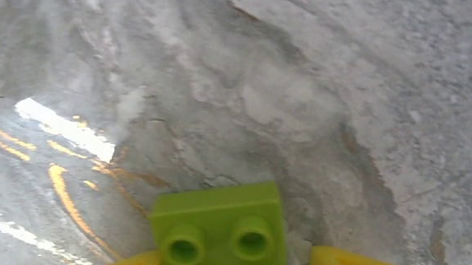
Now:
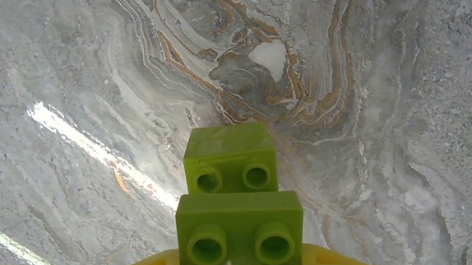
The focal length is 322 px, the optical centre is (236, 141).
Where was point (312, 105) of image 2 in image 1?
out of view
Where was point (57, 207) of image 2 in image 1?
out of view
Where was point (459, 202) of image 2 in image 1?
[402, 101]
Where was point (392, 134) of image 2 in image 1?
out of view
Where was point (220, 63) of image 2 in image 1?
out of view
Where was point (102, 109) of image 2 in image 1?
out of view
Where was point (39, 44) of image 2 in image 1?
out of view
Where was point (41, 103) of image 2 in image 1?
out of view
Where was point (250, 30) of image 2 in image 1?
out of view
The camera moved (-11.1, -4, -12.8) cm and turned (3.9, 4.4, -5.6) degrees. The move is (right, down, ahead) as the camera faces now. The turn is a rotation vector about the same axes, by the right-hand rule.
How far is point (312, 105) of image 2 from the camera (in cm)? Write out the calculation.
Same point in image 1: out of view, so can't triangulate
Depth by eye ≈ 18.2 cm
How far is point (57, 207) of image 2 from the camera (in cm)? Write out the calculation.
Same point in image 1: out of view, so can't triangulate
Depth by eye ≈ 19.4 cm
